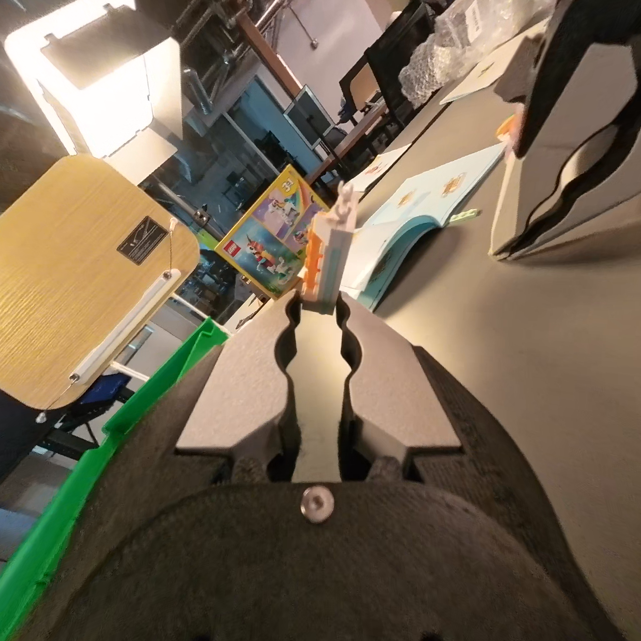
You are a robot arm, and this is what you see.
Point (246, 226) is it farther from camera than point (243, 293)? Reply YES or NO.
NO
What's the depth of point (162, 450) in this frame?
approximately 63 mm
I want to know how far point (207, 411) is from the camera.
approximately 72 mm
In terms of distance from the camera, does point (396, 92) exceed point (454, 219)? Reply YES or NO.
YES
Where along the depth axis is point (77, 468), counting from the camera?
approximately 287 mm
